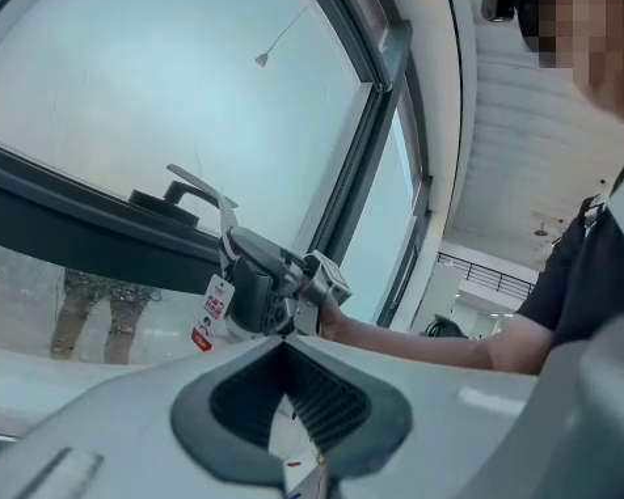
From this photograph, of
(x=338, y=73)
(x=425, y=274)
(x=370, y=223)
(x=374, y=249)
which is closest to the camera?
(x=338, y=73)

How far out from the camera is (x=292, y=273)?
0.247 metres

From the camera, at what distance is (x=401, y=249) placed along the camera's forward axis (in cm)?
216.5

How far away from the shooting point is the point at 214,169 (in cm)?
32.1

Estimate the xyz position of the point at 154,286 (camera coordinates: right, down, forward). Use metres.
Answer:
(-0.236, 0.060, 0.241)

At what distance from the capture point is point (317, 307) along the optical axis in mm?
240

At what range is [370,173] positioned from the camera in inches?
24.57

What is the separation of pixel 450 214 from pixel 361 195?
135.08 inches

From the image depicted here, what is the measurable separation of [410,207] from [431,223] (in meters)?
1.359

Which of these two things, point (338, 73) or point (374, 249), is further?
point (374, 249)

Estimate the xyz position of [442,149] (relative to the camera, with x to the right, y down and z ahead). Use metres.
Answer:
(1.350, -0.974, 1.724)

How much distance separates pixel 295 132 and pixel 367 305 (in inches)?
57.38

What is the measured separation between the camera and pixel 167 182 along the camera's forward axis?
10.17 inches

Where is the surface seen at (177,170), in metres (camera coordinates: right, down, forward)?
(-0.220, -0.131, 0.265)

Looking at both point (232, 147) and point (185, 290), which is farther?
point (232, 147)

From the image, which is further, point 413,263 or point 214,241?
point 413,263

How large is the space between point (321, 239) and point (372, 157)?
0.326m

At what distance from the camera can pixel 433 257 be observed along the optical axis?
296.2 cm

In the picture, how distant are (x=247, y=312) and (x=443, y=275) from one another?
3320 mm

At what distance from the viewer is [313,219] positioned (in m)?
0.583

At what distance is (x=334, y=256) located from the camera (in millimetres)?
591

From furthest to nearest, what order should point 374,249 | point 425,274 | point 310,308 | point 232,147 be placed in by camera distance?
point 425,274 > point 374,249 > point 232,147 > point 310,308

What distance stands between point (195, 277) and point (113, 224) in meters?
0.156
